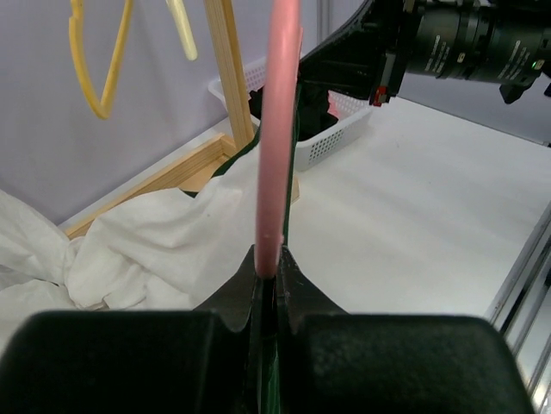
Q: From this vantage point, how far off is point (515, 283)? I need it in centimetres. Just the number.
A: 51
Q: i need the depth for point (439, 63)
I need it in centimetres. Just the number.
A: 27
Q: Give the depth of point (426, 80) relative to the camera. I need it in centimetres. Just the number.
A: 86
